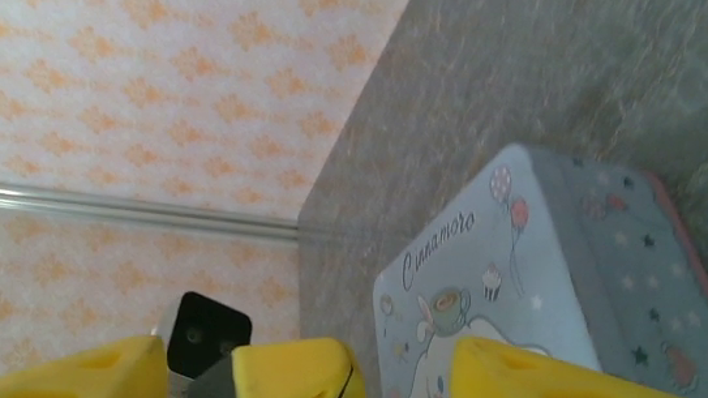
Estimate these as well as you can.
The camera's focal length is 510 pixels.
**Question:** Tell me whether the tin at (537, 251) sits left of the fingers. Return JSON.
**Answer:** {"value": false}

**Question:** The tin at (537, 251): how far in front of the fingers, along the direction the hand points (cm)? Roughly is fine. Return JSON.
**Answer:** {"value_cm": 10}

